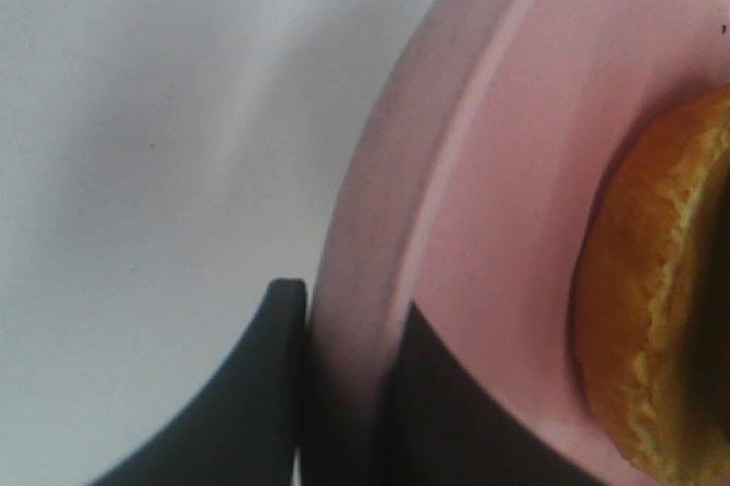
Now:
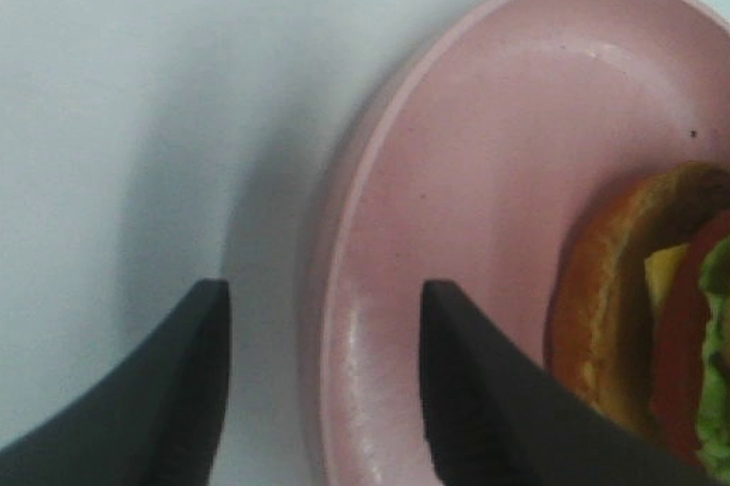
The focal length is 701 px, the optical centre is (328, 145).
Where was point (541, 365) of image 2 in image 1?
on the gripper
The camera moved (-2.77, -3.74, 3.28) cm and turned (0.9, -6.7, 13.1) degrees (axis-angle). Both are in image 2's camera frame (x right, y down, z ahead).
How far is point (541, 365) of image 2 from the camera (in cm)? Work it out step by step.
In image 1: it moves with the camera, so can't triangulate
Depth by eye ≈ 8.8 cm
